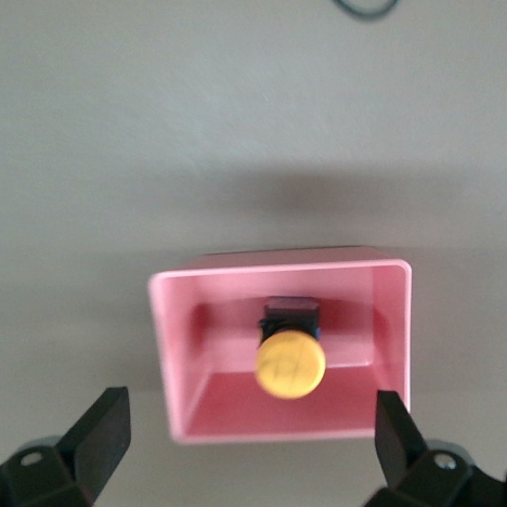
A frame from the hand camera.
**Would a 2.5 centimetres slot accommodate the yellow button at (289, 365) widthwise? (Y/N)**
N

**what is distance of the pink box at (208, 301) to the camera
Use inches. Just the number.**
12.5

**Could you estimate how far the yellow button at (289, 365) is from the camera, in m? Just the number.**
0.231

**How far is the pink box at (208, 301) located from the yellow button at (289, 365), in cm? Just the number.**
10.8

